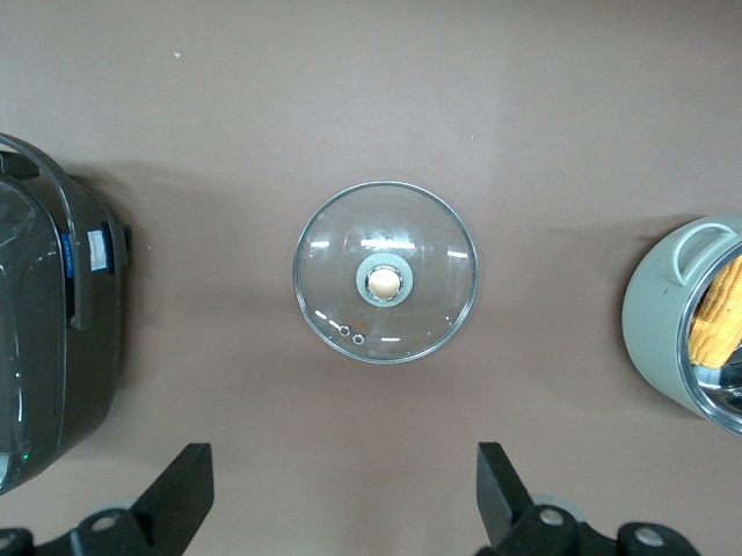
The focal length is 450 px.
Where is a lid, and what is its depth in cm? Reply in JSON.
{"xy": [385, 272], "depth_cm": 53.2}
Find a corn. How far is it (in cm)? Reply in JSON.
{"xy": [715, 314], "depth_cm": 49.7}
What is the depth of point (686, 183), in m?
0.56
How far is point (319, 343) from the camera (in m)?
0.61
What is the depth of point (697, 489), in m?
0.63
